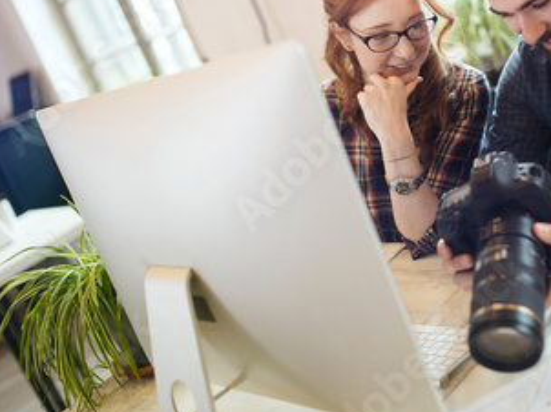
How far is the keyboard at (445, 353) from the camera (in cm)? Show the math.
Endpoints: (442, 325), (442, 389)
Actual size ≈ 9.0 cm
Apparent size = 389 - 325 = 64 px
Focal length ≈ 680 px
Depth = focal length · actual size / apparent size = 680 · 9.0 / 64 = 95.6 cm
